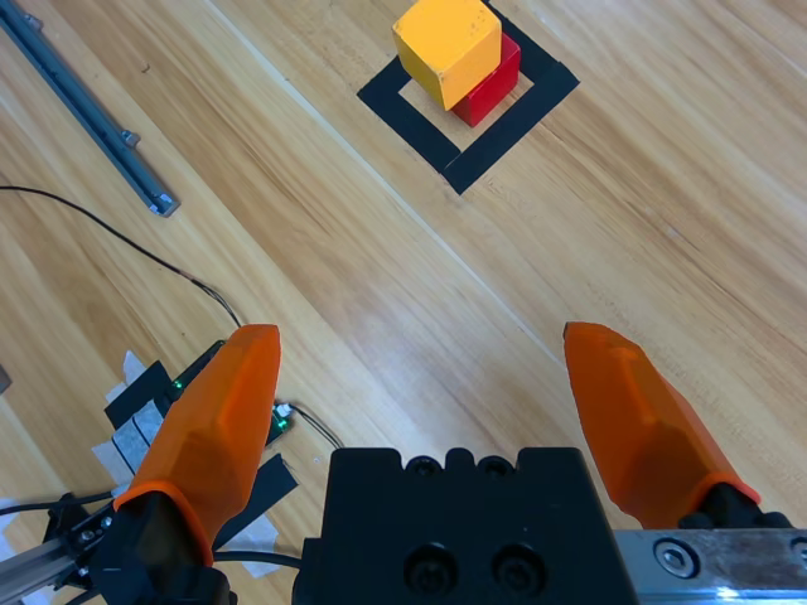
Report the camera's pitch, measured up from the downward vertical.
12 degrees

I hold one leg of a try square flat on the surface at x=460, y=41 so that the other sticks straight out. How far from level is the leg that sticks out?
86 degrees

